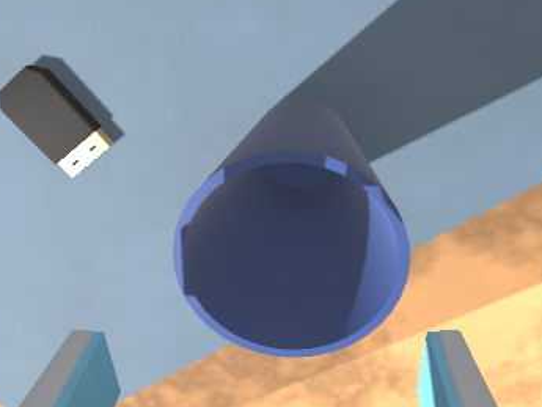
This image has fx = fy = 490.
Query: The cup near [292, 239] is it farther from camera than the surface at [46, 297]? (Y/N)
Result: N.
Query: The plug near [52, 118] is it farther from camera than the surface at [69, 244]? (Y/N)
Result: N.
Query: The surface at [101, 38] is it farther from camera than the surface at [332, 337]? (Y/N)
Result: Y.
